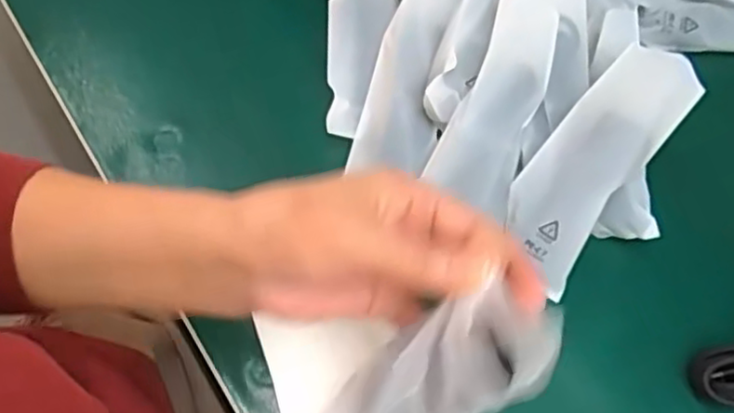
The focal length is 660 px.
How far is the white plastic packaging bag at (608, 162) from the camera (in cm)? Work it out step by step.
Opposite edges: (689, 61), (530, 256)
True span ~ 14.7 cm
Span in pixels = sqrt((689 - 530)**2 + (256 - 61)**2) = 252 px
Depth = focal length * true span / span in pixels = 660 * 14.7 / 252 = 38.5 cm
